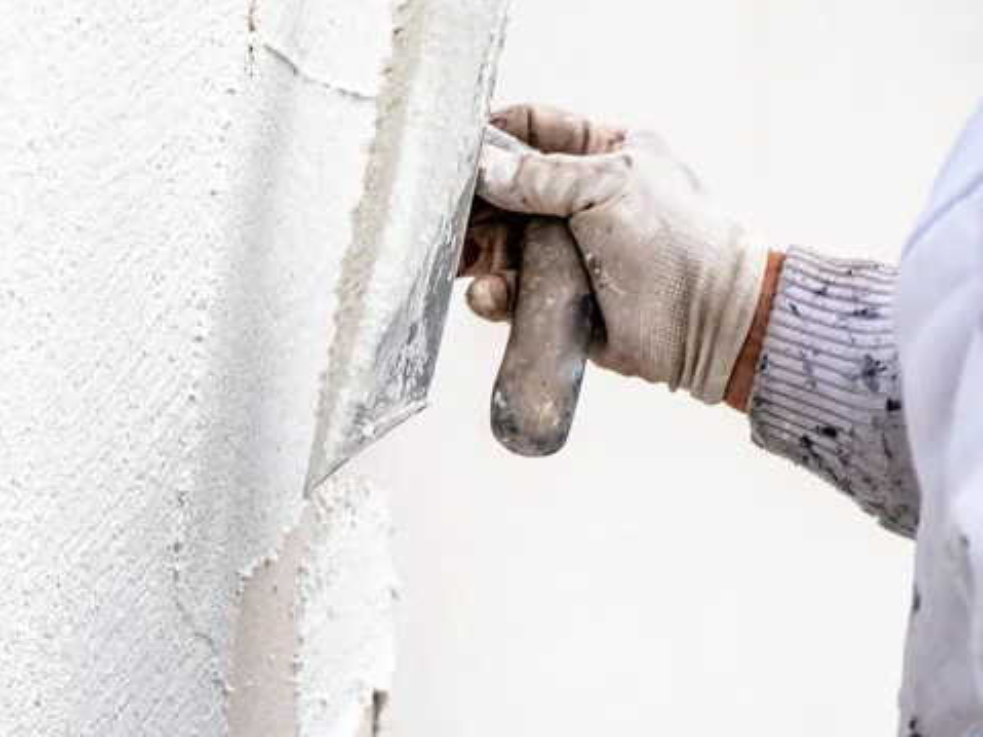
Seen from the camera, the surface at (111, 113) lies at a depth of 600 millimetres.
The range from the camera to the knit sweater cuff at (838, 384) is 794 millimetres.
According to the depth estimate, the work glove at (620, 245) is 799 millimetres from the camera.
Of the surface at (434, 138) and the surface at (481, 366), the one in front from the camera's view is the surface at (434, 138).
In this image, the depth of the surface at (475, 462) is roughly 1008 millimetres.
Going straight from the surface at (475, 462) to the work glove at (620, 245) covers 236 millimetres.
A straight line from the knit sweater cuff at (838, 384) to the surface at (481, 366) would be 233 millimetres long.
